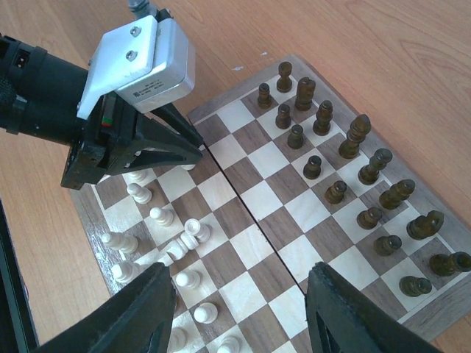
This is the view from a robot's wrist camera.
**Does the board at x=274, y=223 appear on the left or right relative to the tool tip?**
Right

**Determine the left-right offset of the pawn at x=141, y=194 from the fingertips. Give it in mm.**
91 mm to the left

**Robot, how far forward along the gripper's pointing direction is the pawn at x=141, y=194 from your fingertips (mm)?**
161 mm

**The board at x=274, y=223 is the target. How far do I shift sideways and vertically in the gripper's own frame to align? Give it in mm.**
30 mm to the right; 78 mm down

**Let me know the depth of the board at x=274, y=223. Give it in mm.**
257 mm

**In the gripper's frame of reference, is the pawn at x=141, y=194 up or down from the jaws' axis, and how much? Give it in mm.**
60 mm down

